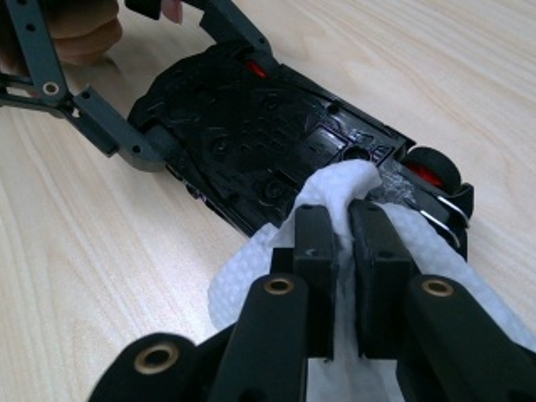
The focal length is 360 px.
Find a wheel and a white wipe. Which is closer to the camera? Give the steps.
Wheel: at (424, 161), depth ≈ 11.7 cm
White wipe: at (350, 379), depth ≈ 8.3 cm
Comparison: 8.3 < 11.7
Closer: white wipe
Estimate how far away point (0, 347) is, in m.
0.148
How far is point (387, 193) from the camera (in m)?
0.114
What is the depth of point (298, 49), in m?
0.216
